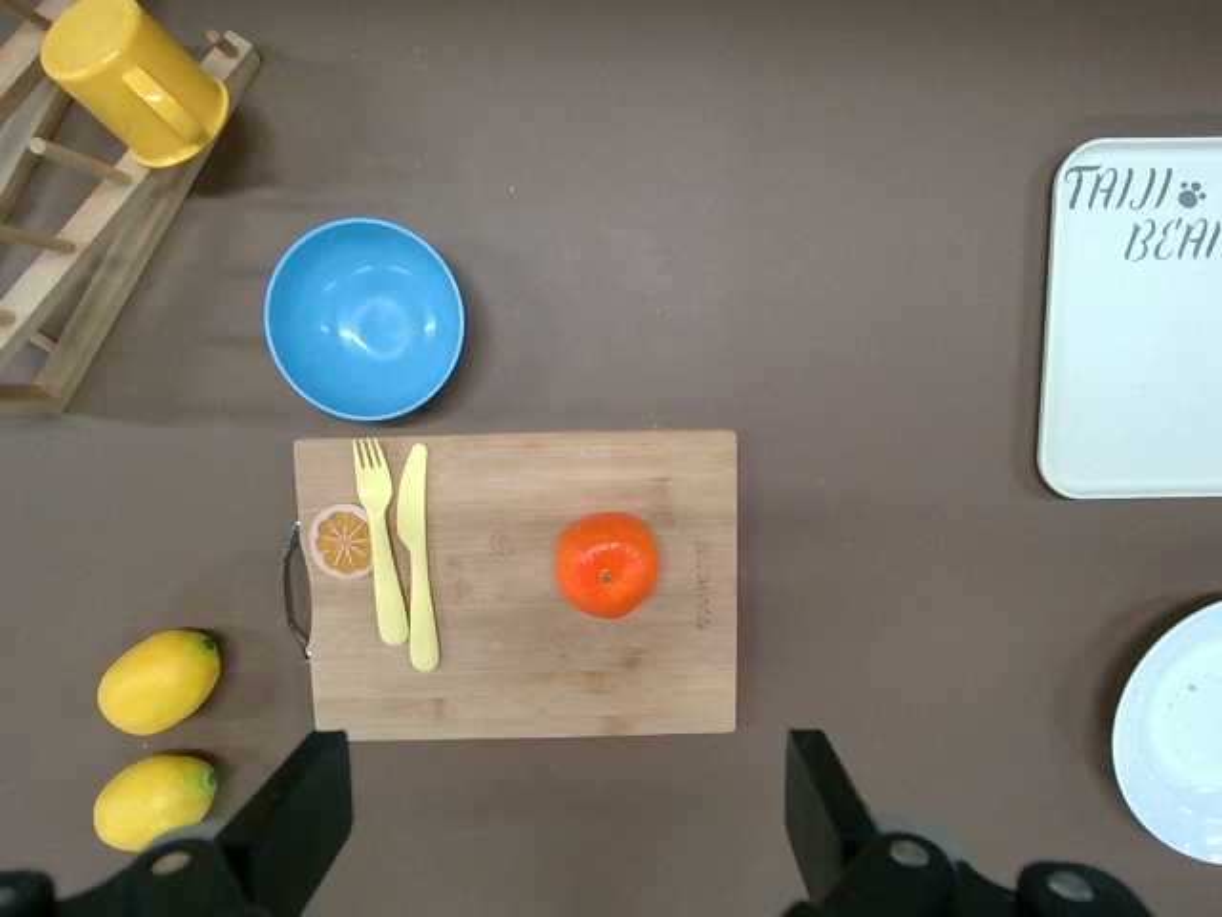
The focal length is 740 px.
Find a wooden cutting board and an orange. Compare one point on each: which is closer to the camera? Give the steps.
Wooden cutting board: at (531, 667), depth ≈ 57.0 cm
Orange: at (608, 553), depth ≈ 49.9 cm
Compare the depths: 49.9 < 57.0
Closer: orange
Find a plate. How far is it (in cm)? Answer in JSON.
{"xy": [1169, 715], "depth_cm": 58.5}
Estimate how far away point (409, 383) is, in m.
0.535
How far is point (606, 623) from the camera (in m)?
0.566
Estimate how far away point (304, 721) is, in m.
0.586
